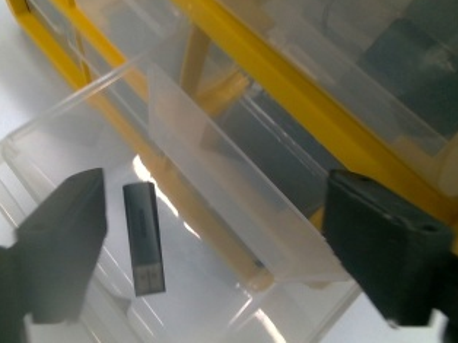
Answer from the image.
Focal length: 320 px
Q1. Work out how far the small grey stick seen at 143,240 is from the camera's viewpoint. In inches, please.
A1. 6.8 in, roughly.

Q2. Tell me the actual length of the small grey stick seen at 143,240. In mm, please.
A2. About 61 mm, I think.

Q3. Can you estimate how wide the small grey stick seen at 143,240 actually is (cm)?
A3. roughly 1.6 cm

